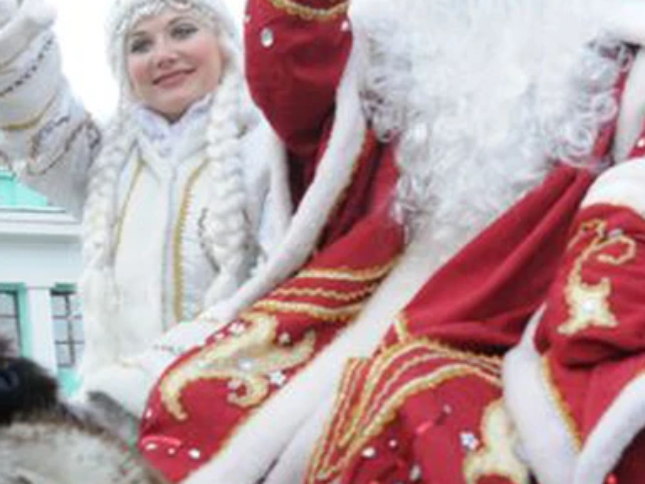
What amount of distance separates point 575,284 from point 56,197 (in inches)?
82.7

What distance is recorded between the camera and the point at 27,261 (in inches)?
1000

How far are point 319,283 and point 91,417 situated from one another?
1156 mm

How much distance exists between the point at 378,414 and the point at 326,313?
0.52 m

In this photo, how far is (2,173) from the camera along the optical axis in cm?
2754

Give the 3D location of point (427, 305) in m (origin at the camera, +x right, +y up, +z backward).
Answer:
(0.18, -0.11, -3.50)

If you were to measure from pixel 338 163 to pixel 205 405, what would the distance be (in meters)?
0.60

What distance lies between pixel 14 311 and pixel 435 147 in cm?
2156

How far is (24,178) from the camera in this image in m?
5.04

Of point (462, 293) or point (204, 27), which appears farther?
point (204, 27)

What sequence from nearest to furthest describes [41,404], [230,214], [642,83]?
[41,404] < [642,83] < [230,214]

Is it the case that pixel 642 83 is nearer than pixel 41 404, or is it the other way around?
pixel 41 404

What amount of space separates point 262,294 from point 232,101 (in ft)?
3.17

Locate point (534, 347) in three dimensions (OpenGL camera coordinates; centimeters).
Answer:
(35, -17, -333)

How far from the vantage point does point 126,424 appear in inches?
145

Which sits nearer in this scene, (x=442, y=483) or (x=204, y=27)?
(x=442, y=483)

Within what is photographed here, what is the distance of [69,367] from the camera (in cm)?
2403

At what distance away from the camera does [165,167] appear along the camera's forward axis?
469cm

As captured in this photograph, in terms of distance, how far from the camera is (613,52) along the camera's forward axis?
3.81 meters

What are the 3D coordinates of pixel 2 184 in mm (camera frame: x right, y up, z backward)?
(-4446, 801, -27158)

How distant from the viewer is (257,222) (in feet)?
14.8

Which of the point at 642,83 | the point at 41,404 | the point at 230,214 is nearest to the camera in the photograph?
the point at 41,404

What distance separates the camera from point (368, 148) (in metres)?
3.86
